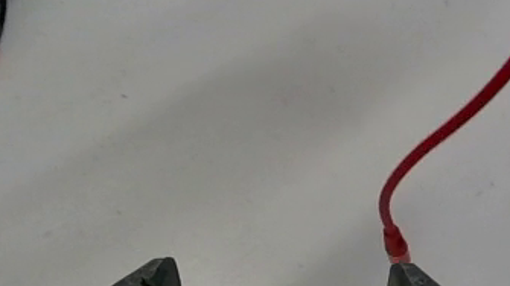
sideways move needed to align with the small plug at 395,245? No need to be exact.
0.06 m to the right
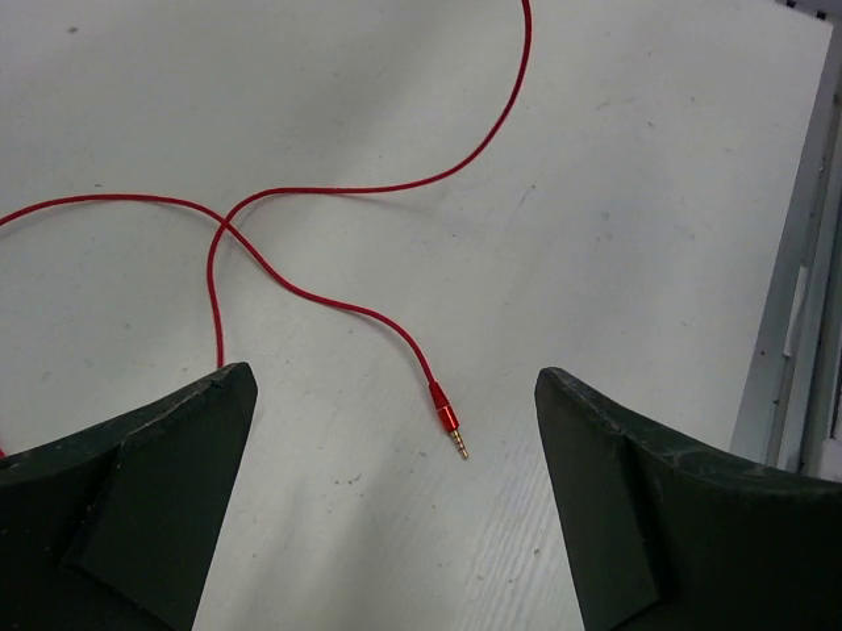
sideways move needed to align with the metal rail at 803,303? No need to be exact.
0.24 m to the right
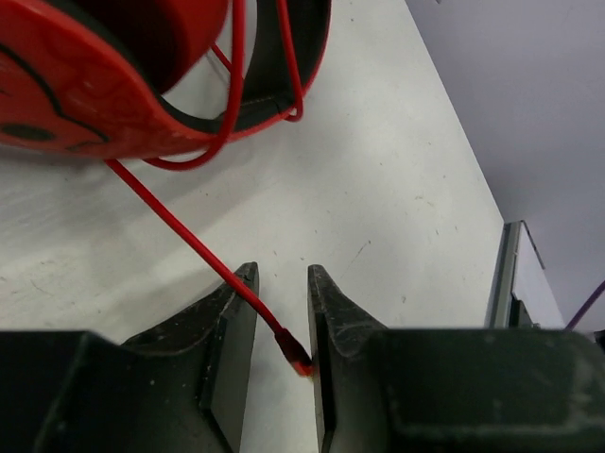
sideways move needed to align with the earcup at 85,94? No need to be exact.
0.03 m to the left
